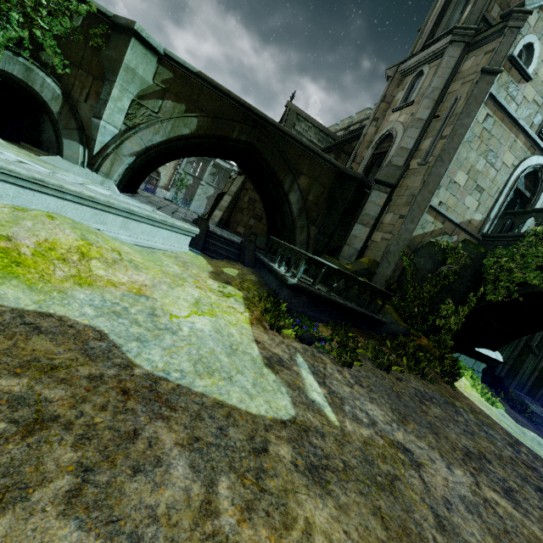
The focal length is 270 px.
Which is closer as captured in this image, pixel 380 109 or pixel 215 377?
pixel 215 377

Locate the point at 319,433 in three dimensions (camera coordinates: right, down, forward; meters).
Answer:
(0.70, 2.36, 3.94)

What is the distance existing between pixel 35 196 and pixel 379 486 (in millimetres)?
7806

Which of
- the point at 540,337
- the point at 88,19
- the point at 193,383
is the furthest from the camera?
the point at 540,337

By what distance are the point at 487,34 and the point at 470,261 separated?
31.0 ft

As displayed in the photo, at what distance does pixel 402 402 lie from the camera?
6.12 meters

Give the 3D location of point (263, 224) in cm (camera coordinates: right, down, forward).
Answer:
(-58, -339, 1953)

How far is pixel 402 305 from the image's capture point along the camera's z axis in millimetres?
10492

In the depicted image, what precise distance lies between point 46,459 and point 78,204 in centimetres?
582

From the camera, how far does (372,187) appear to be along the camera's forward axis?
1230 cm

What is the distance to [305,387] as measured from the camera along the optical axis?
4.96m

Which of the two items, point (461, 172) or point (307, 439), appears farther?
point (461, 172)

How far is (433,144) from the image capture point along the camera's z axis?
39.1 feet

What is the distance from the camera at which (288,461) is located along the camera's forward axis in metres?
3.13

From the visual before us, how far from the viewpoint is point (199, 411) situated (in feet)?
10.5

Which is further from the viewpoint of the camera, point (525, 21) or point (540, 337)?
point (540, 337)

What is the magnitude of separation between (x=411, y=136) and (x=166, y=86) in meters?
10.4

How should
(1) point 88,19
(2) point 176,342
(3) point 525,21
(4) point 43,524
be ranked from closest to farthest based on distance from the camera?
(4) point 43,524 → (2) point 176,342 → (1) point 88,19 → (3) point 525,21

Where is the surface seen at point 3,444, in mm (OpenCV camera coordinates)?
(-1993, 1286, 2021)

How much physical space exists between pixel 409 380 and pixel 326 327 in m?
2.61

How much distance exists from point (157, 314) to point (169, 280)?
1835 mm

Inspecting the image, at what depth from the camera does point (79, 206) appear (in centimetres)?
627

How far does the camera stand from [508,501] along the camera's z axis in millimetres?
4516
